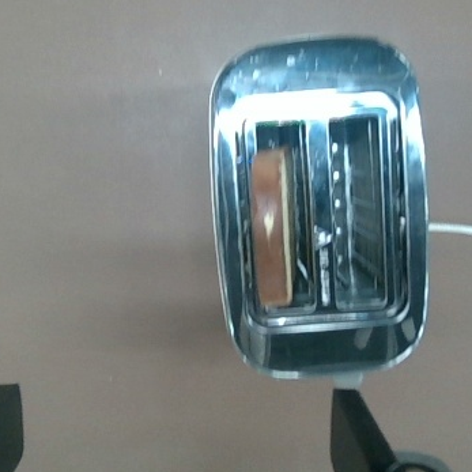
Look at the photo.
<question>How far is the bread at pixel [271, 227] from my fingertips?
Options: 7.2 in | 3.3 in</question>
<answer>7.2 in</answer>
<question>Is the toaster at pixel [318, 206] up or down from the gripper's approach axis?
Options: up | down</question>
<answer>up</answer>
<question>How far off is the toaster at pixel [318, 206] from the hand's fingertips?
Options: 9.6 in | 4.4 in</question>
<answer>9.6 in</answer>
